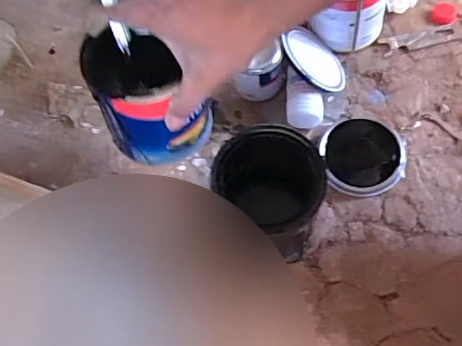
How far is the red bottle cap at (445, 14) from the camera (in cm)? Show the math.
Edges: (429, 14), (458, 14)
Physical size ≈ 4.0 cm
Size in pixels = 458 − 429 = 29 px
Focal length ≈ 490 px
Depth = focal length × physical size / size in pixels = 490 × 4.0 / 29 = 67.6 cm
